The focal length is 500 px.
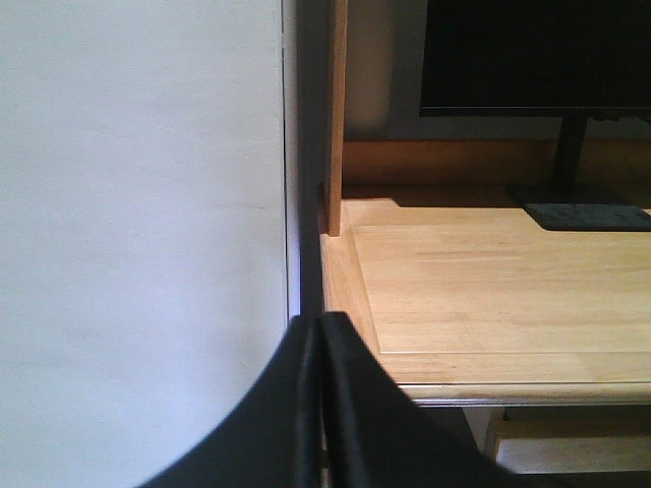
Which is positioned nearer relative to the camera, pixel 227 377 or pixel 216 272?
pixel 216 272

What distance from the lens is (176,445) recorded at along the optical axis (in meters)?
0.850

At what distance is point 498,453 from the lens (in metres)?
0.466

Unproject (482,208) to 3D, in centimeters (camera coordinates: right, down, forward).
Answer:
(26.6, -2.0, 80.2)

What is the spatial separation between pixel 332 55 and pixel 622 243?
460mm

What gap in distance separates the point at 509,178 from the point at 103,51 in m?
0.682

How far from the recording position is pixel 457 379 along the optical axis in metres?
0.435

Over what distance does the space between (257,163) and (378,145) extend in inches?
11.63

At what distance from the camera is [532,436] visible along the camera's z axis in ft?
1.525

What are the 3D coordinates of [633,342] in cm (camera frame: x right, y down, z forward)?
(30.5, 11.6, 48.8)

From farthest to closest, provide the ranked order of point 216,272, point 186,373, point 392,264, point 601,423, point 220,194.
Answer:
point 186,373
point 216,272
point 220,194
point 392,264
point 601,423

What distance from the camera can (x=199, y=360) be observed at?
0.783 metres

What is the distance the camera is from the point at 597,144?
0.891 meters

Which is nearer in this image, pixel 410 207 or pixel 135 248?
pixel 135 248

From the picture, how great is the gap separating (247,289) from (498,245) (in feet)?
1.165

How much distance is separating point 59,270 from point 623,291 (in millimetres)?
721

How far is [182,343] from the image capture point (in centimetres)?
77.0

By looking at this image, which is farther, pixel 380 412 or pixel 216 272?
pixel 216 272

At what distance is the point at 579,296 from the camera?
0.564 meters

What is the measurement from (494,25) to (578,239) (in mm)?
310

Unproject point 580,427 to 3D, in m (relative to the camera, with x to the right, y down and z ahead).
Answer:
(0.243, 0.189, 0.467)

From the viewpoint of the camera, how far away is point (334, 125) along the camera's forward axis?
646mm

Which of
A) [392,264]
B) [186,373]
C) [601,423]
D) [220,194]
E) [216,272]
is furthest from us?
[186,373]
